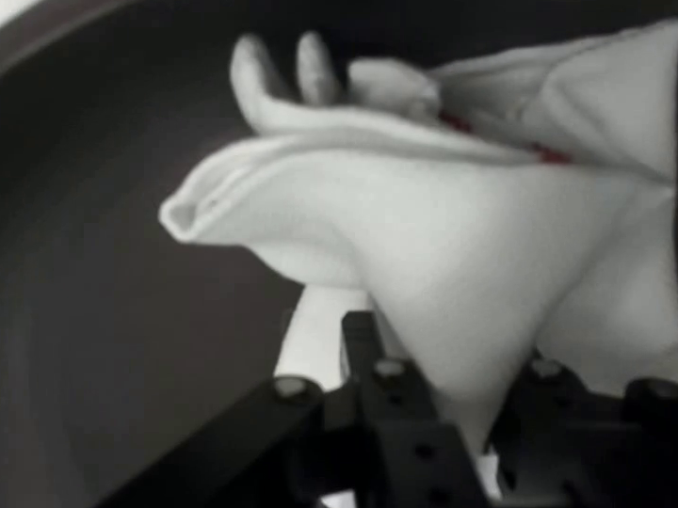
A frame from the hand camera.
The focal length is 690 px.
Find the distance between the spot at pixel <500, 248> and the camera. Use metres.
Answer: 0.14 m.
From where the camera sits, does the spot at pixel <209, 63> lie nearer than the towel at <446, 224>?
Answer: Nope.
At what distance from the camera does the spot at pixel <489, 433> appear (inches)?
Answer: 5 in.
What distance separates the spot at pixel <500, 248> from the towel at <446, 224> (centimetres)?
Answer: 1 cm.
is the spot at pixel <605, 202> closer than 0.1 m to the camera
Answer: Nope.
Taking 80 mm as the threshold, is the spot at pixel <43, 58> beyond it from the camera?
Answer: Yep.
